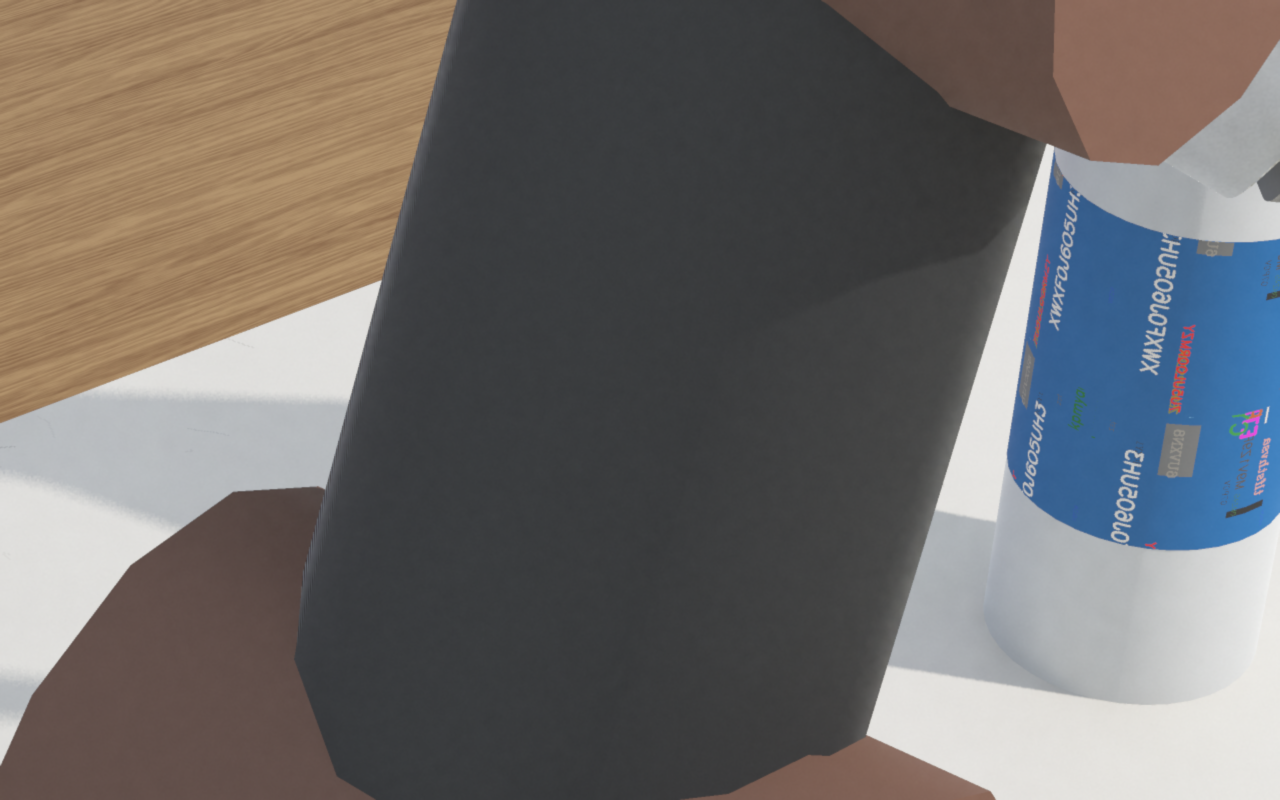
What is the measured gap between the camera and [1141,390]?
38.94 inches

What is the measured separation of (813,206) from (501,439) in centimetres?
4.8

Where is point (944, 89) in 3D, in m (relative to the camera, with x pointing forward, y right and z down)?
(0.569, 0.036, -0.036)

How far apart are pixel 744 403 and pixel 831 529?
2.2 cm

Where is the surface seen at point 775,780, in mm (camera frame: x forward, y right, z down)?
(598, 17, 47)

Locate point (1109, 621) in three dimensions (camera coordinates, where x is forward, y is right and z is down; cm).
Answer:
(102.0, 9.9, 4.7)

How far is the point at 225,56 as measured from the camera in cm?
277.7

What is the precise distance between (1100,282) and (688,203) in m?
0.422

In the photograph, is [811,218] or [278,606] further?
[278,606]

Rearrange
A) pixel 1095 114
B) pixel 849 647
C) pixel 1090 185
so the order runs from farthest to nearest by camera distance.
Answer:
pixel 1090 185, pixel 849 647, pixel 1095 114

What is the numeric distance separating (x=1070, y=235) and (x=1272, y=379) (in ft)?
0.170

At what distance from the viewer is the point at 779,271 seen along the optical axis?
22.53 inches

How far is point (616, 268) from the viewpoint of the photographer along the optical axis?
1.880 ft

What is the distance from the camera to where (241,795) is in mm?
601

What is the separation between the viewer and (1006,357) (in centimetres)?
114.4

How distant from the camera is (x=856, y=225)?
57.3 centimetres

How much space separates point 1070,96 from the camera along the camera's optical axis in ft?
1.812

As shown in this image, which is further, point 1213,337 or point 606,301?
point 1213,337

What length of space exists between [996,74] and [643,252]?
0.048m

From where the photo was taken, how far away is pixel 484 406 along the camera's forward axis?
22.99 inches

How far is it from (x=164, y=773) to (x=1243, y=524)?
0.447 meters

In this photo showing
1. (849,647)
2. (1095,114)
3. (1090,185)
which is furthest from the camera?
(1090,185)

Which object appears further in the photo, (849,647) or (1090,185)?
(1090,185)
